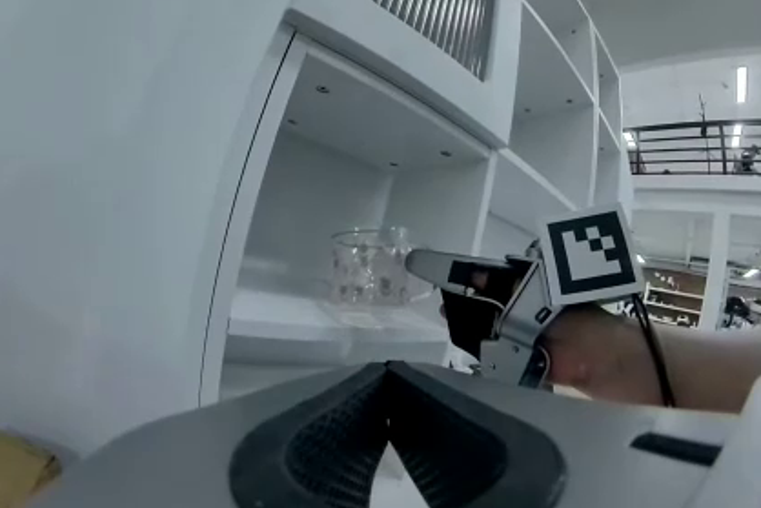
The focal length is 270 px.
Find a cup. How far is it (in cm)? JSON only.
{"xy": [366, 266], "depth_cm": 27.6}
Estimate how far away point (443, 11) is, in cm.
27.5
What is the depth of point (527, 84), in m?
0.604
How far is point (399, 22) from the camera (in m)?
0.239
